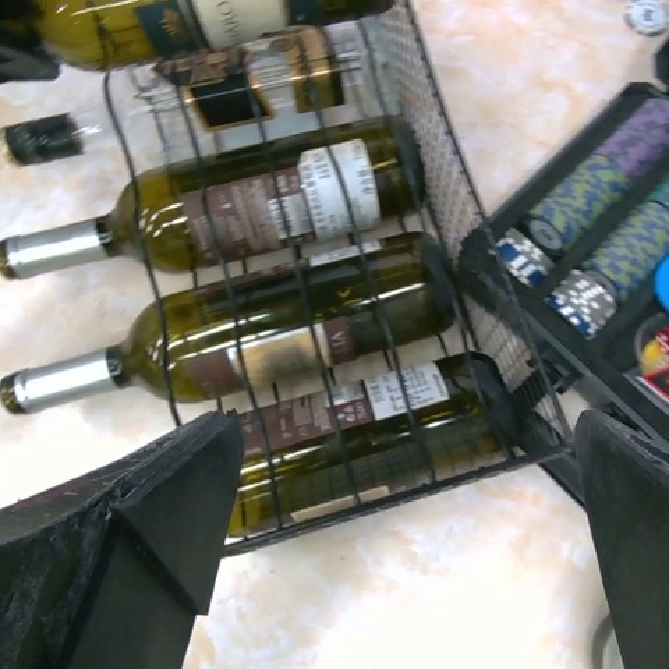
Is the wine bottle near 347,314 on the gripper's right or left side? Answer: Left.
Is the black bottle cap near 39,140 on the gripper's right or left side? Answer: Left.
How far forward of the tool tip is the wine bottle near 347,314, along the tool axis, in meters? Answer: Around 0.178 meters.
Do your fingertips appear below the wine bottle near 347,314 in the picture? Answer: Yes.
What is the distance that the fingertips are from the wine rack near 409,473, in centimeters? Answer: Around 22.5 centimeters.
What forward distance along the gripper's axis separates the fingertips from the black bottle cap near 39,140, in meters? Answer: Around 0.296 meters.
